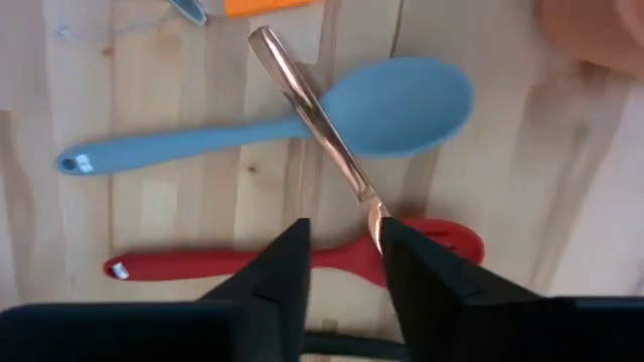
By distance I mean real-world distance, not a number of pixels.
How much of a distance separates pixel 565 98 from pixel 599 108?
22 millimetres

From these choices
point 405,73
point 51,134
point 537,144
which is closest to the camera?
point 405,73

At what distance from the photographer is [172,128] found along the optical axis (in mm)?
222

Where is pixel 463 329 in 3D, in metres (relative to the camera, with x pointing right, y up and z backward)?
(0.026, -0.028, -0.060)

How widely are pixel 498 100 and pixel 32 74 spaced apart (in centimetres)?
30.4

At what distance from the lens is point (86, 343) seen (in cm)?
3.5

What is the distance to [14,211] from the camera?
246 mm

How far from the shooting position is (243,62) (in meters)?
0.21

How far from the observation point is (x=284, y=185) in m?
0.23

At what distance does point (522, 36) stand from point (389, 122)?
0.09 metres

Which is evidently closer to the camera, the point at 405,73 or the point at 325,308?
the point at 405,73

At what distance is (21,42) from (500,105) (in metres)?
0.31

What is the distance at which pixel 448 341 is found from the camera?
2.58 inches

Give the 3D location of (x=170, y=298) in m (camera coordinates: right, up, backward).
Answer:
(-0.119, -0.094, -0.258)

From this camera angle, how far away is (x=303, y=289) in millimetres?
86

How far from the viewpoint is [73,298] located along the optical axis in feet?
0.86

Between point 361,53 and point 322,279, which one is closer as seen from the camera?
point 361,53
